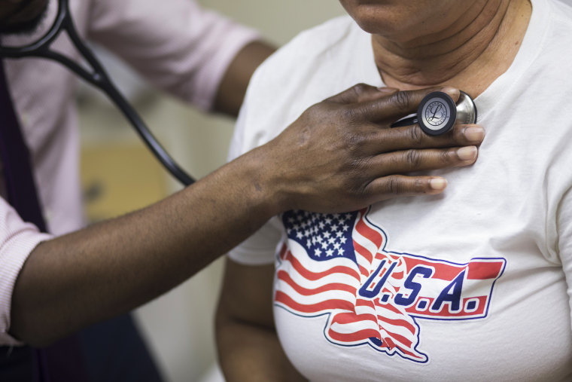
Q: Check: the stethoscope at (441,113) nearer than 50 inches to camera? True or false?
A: True
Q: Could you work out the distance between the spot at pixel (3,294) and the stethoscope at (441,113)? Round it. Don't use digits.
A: Seventeen inches
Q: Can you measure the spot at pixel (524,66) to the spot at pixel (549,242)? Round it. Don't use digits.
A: Six inches
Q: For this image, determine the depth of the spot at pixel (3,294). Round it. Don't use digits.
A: Thirty-four inches
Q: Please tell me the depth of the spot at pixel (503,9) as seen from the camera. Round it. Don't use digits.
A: Thirty inches
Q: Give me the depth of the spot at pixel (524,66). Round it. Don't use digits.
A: Twenty-nine inches
